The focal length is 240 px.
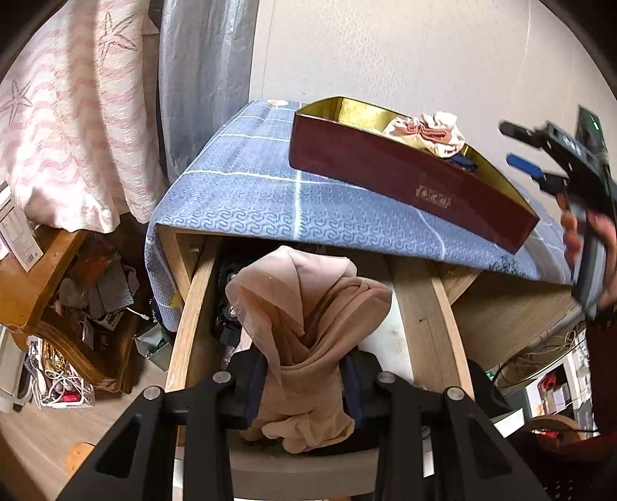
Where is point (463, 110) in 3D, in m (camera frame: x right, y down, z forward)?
(0.486, -0.483, 0.472)

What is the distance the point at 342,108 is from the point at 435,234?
33.6 centimetres

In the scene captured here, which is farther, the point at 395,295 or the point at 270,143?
the point at 395,295

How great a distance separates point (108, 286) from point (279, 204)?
2.408 feet

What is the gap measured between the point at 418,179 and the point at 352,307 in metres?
0.142

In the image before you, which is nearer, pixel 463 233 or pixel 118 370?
pixel 463 233

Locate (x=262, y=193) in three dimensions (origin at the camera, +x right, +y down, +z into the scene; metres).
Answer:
(-0.030, -0.055, 0.164)

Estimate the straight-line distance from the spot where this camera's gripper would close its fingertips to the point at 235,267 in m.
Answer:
0.125

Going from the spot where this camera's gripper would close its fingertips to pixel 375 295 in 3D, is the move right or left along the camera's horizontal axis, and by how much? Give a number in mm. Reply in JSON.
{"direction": "right", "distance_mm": 31}

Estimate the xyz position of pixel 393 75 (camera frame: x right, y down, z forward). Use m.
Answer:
(0.232, -0.505, 0.430)

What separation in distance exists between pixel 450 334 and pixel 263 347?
202 mm

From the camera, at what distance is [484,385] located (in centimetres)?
33.3

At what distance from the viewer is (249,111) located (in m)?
0.347

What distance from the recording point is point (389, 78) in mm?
437

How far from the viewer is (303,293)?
105mm

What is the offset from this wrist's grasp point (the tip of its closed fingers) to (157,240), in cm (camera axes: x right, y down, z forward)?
(-10.1, -5.4, 0.9)

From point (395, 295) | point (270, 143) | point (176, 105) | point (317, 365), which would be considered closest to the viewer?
point (317, 365)

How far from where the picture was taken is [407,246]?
153 mm

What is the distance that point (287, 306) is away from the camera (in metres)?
0.099

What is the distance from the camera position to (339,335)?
95mm

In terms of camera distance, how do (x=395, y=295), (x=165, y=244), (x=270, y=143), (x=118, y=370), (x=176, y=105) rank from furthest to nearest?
(x=118, y=370) → (x=176, y=105) → (x=395, y=295) → (x=270, y=143) → (x=165, y=244)

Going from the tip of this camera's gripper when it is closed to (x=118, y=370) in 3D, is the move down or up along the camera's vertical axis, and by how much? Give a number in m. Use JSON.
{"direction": "down", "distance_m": 0.292}

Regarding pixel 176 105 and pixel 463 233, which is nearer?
pixel 463 233

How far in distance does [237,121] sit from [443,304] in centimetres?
37.1

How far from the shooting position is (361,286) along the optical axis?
10.2 centimetres

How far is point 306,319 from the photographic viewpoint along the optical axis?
105 millimetres

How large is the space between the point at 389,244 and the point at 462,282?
13.4 centimetres
